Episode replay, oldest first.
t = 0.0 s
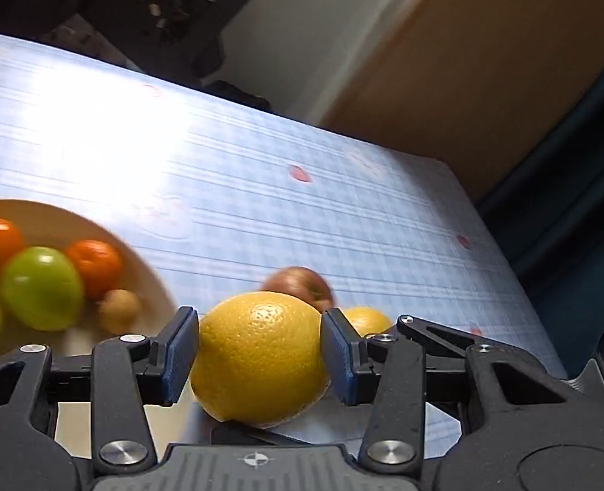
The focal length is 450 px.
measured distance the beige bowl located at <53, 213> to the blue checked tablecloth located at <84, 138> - 4 inches
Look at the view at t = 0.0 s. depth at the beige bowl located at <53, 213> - 9 inches
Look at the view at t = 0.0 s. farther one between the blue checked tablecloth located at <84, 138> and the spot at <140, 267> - The blue checked tablecloth located at <84, 138>
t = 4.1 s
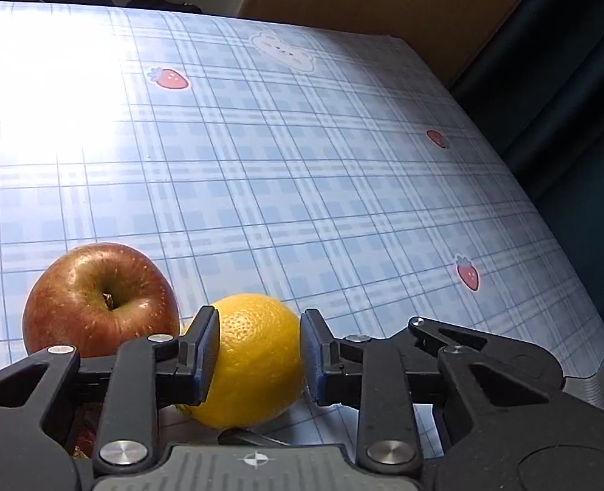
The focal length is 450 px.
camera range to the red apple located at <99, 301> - 5 inches
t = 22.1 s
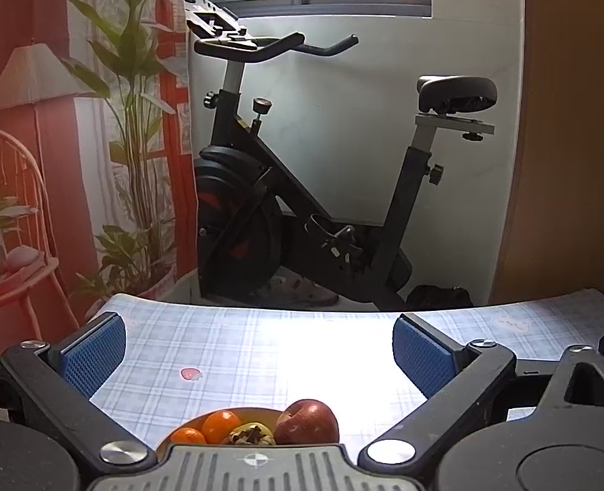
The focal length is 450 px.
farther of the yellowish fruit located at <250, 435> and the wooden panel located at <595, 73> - The wooden panel
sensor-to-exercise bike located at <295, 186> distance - 48 inches
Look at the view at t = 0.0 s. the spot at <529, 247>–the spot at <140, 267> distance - 25 inches
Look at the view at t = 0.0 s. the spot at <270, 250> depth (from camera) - 14 inches
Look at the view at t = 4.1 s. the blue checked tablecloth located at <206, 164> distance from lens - 10 inches
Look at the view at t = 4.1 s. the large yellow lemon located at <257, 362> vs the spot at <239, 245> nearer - The large yellow lemon located at <257, 362>
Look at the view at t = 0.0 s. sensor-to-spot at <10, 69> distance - 12 inches
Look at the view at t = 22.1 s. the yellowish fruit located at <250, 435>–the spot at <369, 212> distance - 45 inches
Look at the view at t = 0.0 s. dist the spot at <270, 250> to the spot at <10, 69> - 11 inches
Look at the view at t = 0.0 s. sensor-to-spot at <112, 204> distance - 12 inches
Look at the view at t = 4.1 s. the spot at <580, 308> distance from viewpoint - 14 inches
